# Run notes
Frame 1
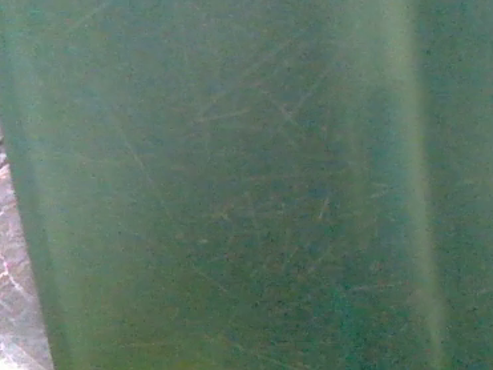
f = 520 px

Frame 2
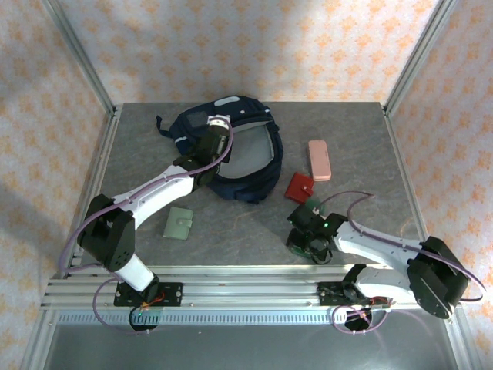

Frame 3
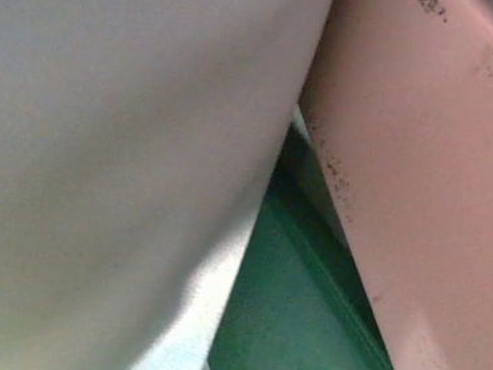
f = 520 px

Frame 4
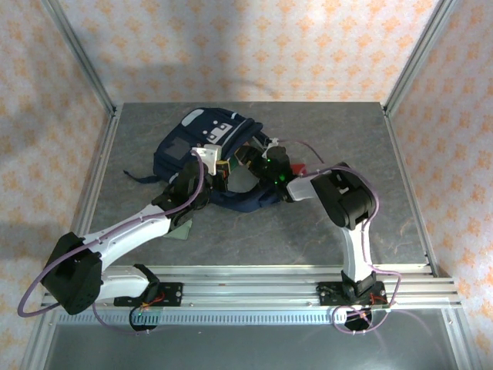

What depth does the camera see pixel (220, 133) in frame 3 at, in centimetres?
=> 12.7 centimetres
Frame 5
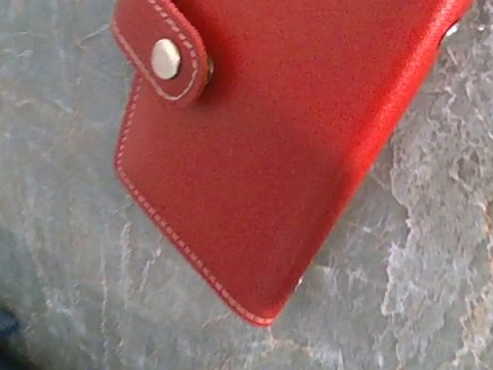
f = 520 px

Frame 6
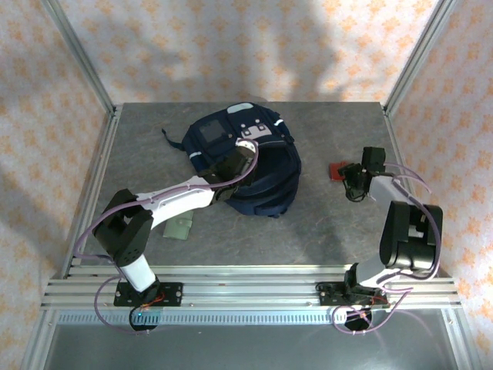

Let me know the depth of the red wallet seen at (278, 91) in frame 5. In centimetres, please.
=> 11.7 centimetres
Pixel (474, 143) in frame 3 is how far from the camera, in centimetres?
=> 9.4 centimetres
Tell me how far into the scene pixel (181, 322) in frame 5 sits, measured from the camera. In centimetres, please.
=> 18.6 centimetres
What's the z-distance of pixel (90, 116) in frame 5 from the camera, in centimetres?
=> 18.9 centimetres
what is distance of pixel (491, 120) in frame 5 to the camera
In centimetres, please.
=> 10.4 centimetres
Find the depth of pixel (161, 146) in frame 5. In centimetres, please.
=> 14.8 centimetres
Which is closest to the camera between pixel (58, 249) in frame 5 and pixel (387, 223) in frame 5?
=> Pixel (387, 223) in frame 5
